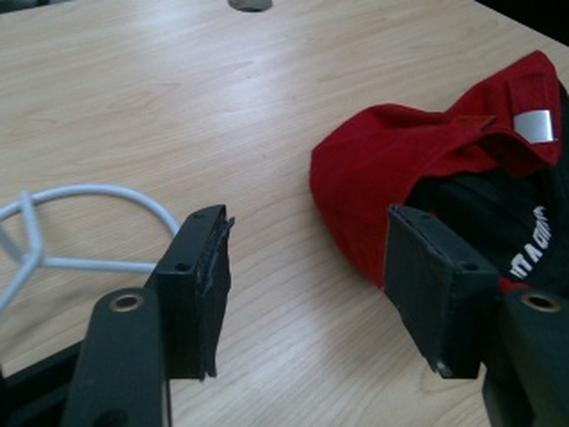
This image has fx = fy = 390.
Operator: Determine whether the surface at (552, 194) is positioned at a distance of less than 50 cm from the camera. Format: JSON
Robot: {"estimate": true}
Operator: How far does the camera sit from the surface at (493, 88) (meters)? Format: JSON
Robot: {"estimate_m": 0.241}
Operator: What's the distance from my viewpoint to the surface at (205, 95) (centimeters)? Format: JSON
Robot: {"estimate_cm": 30.9}
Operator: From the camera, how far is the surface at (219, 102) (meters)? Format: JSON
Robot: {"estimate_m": 0.305}
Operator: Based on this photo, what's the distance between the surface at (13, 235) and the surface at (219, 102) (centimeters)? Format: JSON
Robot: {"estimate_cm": 17.2}
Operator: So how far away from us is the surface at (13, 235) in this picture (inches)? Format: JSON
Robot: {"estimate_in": 8.4}
